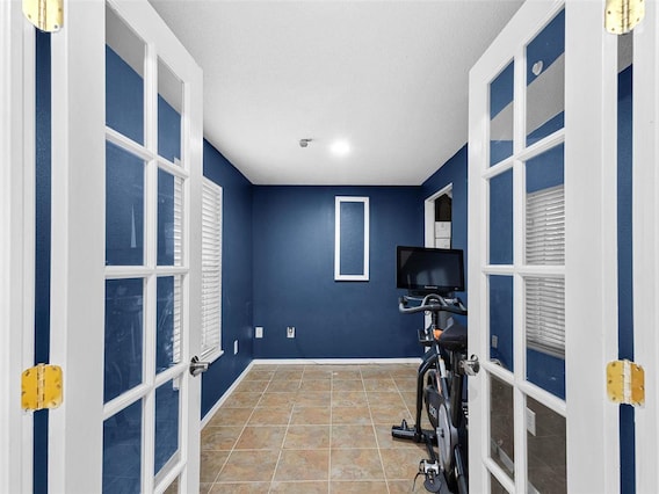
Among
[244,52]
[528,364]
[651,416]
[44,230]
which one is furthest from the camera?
[244,52]

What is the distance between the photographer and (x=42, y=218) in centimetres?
77

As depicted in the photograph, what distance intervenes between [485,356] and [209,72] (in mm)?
1906

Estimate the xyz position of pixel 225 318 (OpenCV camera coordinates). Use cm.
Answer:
(-109, 75, 348)

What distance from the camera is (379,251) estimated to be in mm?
4518

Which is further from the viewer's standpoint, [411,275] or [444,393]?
[411,275]

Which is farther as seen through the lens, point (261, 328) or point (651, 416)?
point (261, 328)

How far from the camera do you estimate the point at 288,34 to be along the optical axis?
4.78 ft

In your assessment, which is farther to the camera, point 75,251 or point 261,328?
point 261,328

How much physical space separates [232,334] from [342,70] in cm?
298

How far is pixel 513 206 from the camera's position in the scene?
3.50 feet

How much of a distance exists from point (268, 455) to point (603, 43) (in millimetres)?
2768

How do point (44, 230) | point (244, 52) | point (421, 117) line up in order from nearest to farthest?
1. point (44, 230)
2. point (244, 52)
3. point (421, 117)

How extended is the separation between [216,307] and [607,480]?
10.3 ft

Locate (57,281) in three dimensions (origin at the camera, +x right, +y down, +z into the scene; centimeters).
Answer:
(-60, 8, 75)

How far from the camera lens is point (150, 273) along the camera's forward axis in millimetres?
1057

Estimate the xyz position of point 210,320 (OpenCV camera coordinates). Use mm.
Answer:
(-1126, 701, 3160)

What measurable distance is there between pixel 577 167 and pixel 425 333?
1.63 meters

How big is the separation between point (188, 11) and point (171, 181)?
72 cm

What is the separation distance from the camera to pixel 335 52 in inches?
62.1

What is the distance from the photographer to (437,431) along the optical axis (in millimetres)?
1954

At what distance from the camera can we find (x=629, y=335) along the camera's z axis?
0.72 meters

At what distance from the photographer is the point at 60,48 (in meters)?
0.75
